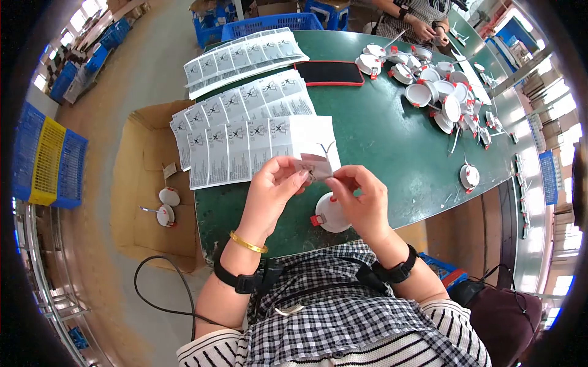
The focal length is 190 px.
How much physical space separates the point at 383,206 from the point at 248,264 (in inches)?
8.22

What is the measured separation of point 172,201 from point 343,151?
505 mm

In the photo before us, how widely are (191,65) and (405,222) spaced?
640mm

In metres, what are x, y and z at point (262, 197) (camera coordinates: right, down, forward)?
(-0.052, 0.018, 0.255)

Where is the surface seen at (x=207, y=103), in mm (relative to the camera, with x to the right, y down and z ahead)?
(-194, -169, 332)

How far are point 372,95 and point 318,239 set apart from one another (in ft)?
1.19

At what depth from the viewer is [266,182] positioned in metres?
0.27

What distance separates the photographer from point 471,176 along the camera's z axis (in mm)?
351

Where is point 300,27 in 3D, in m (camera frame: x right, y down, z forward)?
(-0.003, -1.163, 1.038)

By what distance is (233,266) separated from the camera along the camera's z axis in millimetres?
241

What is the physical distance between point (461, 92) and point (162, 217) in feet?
3.20

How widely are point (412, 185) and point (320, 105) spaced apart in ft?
0.87

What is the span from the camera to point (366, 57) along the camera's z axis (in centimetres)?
39.1

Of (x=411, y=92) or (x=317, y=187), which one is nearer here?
(x=317, y=187)

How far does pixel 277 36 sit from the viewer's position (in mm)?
397

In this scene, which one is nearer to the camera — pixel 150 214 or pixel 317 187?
pixel 317 187

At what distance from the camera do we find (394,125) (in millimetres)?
393

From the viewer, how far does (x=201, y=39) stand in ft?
3.92

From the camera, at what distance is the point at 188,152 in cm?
33.6

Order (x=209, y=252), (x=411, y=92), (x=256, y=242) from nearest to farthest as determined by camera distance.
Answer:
(x=256, y=242)
(x=209, y=252)
(x=411, y=92)

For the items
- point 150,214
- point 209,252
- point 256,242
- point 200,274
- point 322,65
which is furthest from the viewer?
point 322,65

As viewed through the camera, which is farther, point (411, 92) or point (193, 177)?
point (411, 92)

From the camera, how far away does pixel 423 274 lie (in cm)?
24.2
